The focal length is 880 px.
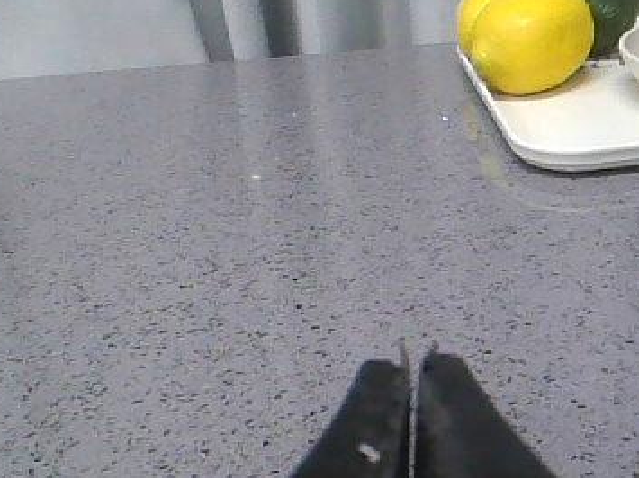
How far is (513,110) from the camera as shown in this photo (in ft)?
1.631

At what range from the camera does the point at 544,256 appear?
33.2cm

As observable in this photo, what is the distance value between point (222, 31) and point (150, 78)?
81 mm

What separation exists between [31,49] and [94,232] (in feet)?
1.167

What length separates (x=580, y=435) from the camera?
0.233 meters

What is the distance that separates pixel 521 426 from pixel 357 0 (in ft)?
1.780

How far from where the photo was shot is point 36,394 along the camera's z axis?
0.976 feet

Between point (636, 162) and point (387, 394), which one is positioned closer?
point (387, 394)

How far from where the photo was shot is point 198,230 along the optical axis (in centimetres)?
40.2

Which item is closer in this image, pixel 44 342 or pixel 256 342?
pixel 256 342

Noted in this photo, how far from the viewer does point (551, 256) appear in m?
0.331

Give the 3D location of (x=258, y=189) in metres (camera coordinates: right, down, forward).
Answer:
(-0.030, -0.025, 0.440)

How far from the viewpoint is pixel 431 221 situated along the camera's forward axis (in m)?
0.378

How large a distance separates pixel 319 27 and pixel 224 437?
1.682 feet

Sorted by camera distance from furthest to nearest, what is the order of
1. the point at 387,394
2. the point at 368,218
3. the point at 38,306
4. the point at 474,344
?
the point at 368,218, the point at 38,306, the point at 474,344, the point at 387,394

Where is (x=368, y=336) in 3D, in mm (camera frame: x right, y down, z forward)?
(16, 33, 297)

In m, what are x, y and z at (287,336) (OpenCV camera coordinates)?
(-0.011, 0.034, 0.306)

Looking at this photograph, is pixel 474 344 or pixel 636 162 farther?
pixel 636 162

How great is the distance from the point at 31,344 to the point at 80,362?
0.027 m

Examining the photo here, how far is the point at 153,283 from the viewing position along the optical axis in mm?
360

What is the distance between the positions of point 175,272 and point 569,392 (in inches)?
6.95

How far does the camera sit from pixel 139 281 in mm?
364

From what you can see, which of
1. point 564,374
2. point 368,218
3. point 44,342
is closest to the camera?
point 564,374
